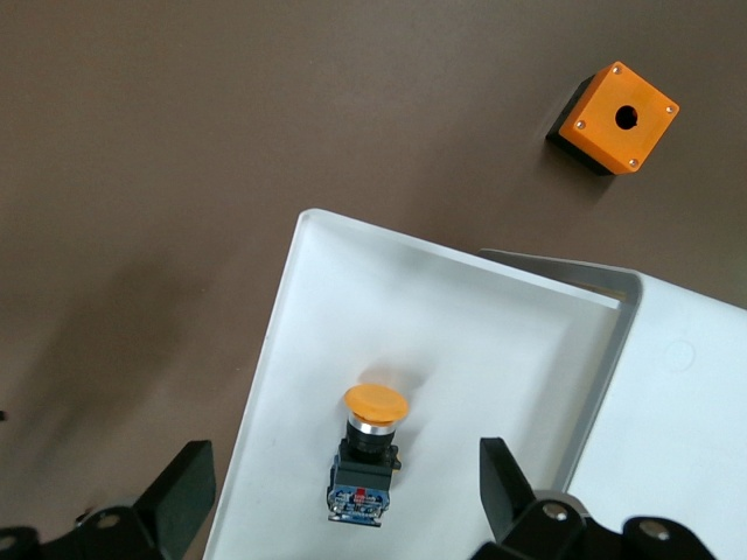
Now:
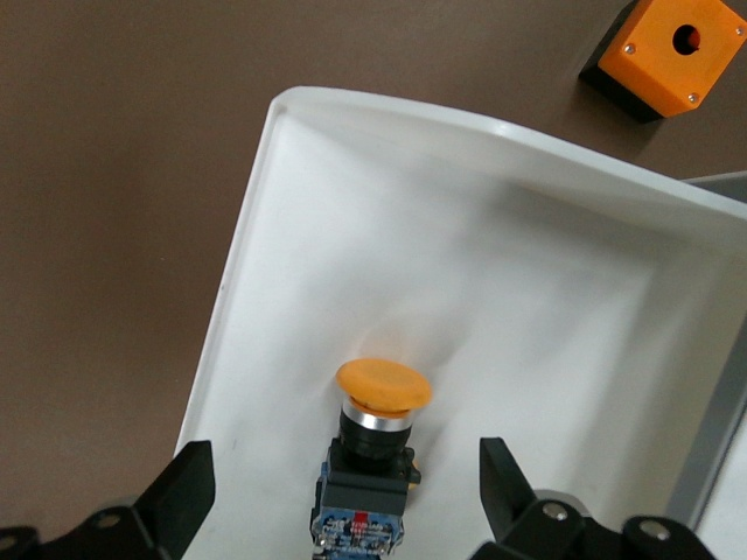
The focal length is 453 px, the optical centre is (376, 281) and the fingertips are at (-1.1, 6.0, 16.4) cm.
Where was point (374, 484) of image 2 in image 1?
[370, 469]
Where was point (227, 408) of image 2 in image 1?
[268, 418]
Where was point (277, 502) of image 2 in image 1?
[303, 482]
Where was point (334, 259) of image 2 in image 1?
[343, 318]
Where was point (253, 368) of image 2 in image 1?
[287, 391]
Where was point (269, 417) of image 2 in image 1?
[297, 424]
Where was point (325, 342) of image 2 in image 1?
[336, 373]
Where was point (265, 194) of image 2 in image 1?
[295, 272]
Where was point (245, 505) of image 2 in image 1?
[281, 485]
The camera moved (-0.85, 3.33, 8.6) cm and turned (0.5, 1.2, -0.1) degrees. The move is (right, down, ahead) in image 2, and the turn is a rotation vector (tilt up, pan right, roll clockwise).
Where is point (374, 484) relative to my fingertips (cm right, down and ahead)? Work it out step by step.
Same point in image 1: (370, 469)
Lens distortion: small, but the shift is too small to rely on once the turn is undone
Depth by eye ≈ 17.4 cm
Right of the camera = (x - centre x) · depth / focal length = (374 - 376) · 17.4 / 453 = -0.1 cm
Down from the camera = (y - centre y) · depth / focal length = (484 - 281) · 17.4 / 453 = 7.8 cm
From the fingertips = (right, down, depth) - fingertips = (-0.1, 7.8, 17.4) - (-1.1, 6.0, 16.4) = (1.0, 1.8, 1.0) cm
Between the fingers? no
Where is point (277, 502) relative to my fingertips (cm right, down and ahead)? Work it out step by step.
Same point in image 1: (303, 482)
Lens distortion: small
Corrected for the turn = (303, 482) rotated by (-0.5, -1.2, 0.1) degrees = (293, 487)
Disparity in x = 293 - 277 = 16 px
Pixels from centre = 293 - 376 = -83 px
Depth = (focal length · move right - pixels from centre · move ahead) / disparity = (453 · (-0.85) - (-83) · 8.6) / 16 = (-385.05 - (-713.8)) / 16 = 328.75 / 16 = 20.5 cm
Right of the camera = (x - centre x) · depth / focal length = (277 - 376) · 20.5 / 453 = -4.5 cm
Down from the camera = (y - centre y) · depth / focal length = (502 - 281) · 20.5 / 453 = 10.0 cm
From the fingertips = (right, down, depth) - fingertips = (-4.5, 10.0, 20.5) - (-1.1, 6.0, 16.4) = (-3.4, 4.0, 4.1) cm
Between the fingers? no
